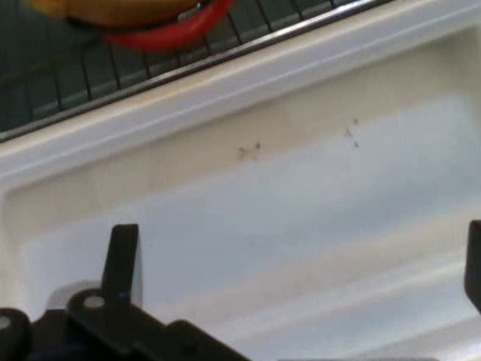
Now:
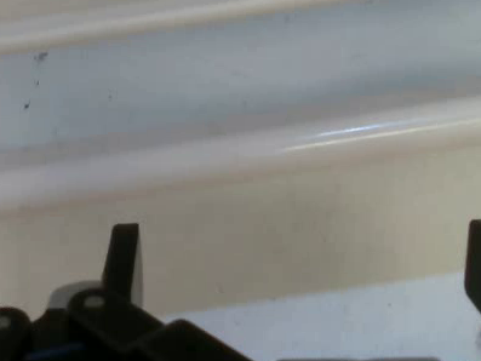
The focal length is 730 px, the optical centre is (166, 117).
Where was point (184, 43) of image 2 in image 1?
[213, 291]
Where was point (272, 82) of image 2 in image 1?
[283, 317]
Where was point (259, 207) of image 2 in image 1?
out of view
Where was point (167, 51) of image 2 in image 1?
[201, 300]
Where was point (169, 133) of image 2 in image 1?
out of view
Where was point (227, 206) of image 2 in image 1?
out of view
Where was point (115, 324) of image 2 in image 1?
on the gripper
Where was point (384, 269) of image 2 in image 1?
out of view
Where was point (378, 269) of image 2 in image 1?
out of view
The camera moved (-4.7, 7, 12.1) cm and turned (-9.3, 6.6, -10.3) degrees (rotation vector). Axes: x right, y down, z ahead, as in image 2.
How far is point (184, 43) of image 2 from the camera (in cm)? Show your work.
Match in image 1: (213, 291)
Lens distortion: small
With the camera's turn undone = (213, 291) rotated by (9.3, -6.6, 10.3) degrees = (108, 168)
Disparity in y = 168 - 43 = 125 px
Pixels from centre = 168 - 117 = 51 px
Depth = (focal length × move down - pixels from centre × move ahead) / disparity = (730 × 7 - 51 × 12.1) / 125 = (5110 - 617.1) / 125 = 4492.9 / 125 = 35.9 cm
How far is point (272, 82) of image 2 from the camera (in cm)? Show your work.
Match in image 1: (283, 317)
Lens distortion: small
With the camera's turn undone = (283, 317) rotated by (9.3, -6.6, 10.3) degrees = (170, 203)
Disparity in y = 203 - 82 = 121 px
Pixels from centre = 203 - 117 = 86 px
Depth = (focal length × move down - pixels from centre × move ahead) / disparity = (730 × 7 - 86 × 12.1) / 121 = (5110 - 1040.6) / 121 = 4069.4 / 121 = 33.6 cm
